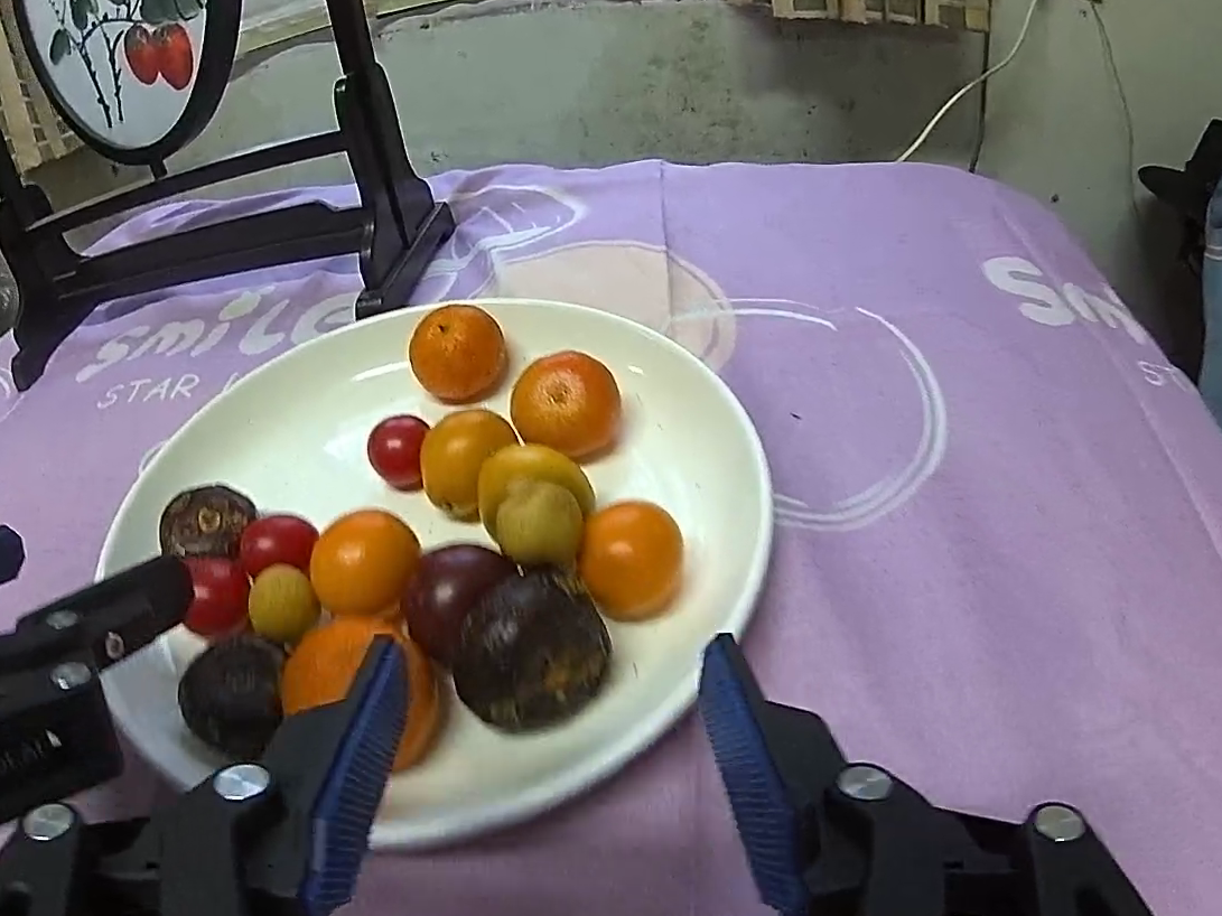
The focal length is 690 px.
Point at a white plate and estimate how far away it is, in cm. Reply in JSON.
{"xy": [282, 437], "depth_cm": 30.8}
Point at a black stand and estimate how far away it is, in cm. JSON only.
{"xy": [400, 225], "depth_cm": 40.4}
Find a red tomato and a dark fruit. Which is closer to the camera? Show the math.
Red tomato: pixel (394, 447), depth ≈ 26.8 cm
Dark fruit: pixel (531, 660), depth ≈ 17.5 cm
Compare the depths: 17.5 < 26.8
Closer to the camera: dark fruit
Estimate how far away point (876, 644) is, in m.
0.20
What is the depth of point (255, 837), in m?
0.07
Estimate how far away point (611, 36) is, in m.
0.83
